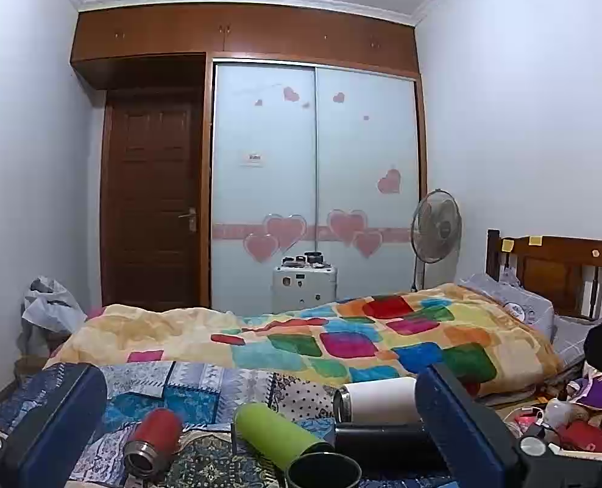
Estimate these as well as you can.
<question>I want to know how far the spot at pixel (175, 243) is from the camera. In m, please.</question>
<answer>Close to 2.881 m.</answer>
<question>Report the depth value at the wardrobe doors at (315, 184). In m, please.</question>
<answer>2.485 m from the camera.</answer>
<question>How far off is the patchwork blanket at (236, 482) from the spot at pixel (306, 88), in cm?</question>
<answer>Straight line: 247.3 cm.</answer>
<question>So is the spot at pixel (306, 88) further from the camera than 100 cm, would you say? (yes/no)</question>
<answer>Yes.</answer>
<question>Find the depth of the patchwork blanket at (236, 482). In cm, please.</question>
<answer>It's roughly 40.3 cm from the lens.</answer>
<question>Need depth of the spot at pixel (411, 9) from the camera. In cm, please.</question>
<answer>Approximately 240.2 cm.</answer>
